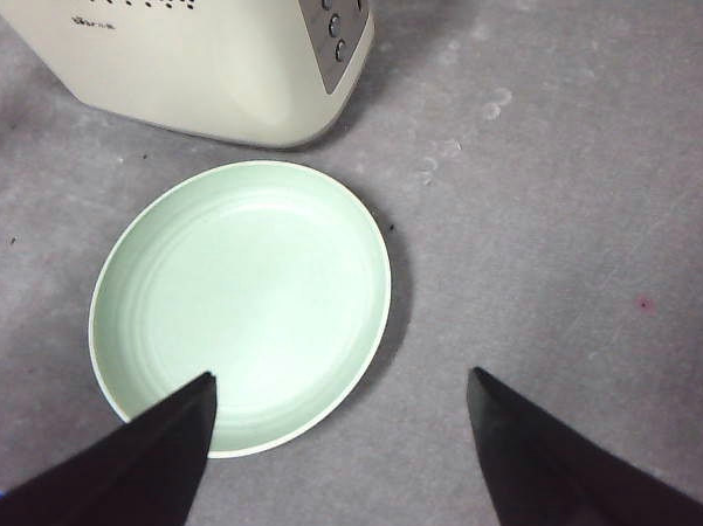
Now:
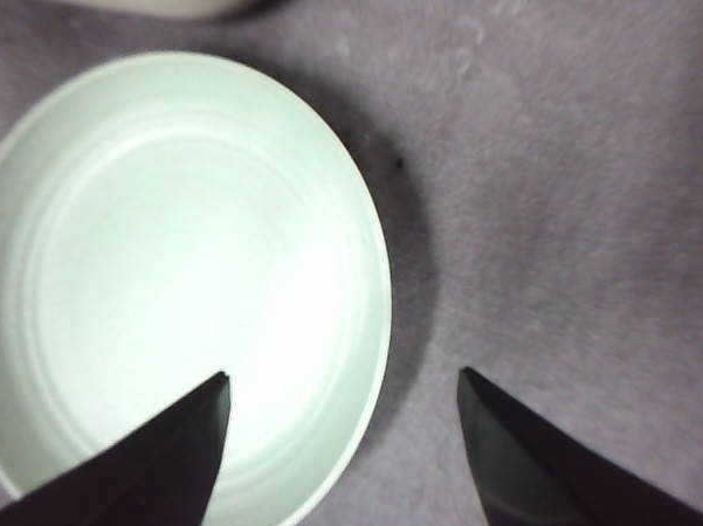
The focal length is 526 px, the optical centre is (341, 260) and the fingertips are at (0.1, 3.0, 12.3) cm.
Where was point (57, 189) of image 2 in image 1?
[174, 238]
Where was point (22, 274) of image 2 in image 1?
[140, 287]
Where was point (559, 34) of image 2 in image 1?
[476, 166]
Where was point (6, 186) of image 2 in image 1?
[140, 235]
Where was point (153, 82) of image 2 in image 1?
[252, 174]
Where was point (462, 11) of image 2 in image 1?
[425, 154]
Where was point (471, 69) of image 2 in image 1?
[431, 181]
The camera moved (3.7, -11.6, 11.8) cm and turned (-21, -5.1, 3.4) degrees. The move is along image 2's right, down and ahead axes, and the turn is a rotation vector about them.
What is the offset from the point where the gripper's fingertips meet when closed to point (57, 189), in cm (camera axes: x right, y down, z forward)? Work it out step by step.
Match in image 1: (174, 238)
Lens distortion: small
Corrected for the turn = (174, 238) rotated by (21, 5.1, -3.4) degrees = (206, 45)
Disparity in x = 206 - 57 = 149 px
Pixels from centre = 206 - 341 = -135 px
Depth = (focal length × move right - pixels from centre × move ahead) / disparity = (526 × 3.7 - (-135) × 11.8) / 149 = (1946.2 - (-1593)) / 149 = 3539.2 / 149 = 23.8 cm
Right of the camera ≈ -12.7 cm
Down from the camera ≈ -3.2 cm
Offset = (right, down, depth) - fingertips = (-12.7, -3.2, 23.8) - (0.1, 3.0, 12.3) = (-12.8, -6.2, 11.5) cm
Between the fingers? no
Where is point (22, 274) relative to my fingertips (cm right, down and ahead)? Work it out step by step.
Match in image 1: (140, 287)
Lens distortion: small
Corrected for the turn = (140, 287) rotated by (21, 5.1, -3.4) degrees = (181, 102)
Disparity in y = 102 - 274 = -172 px
Pixels from centre = 102 - 260 = -158 px
Depth = (focal length × move down - pixels from centre × move ahead) / disparity = (526 × (-11.6) - (-158) × 11.8) / (-172) = (-6101.6 - (-1864.4)) / (-172) = -4237.2 / (-172) = 24.6 cm
Right of the camera ≈ -14.7 cm
Down from the camera ≈ 0.6 cm
Offset = (right, down, depth) - fingertips = (-14.7, 0.6, 24.6) - (0.1, 3.0, 12.3) = (-14.8, -2.4, 12.3) cm
Between the fingers? no
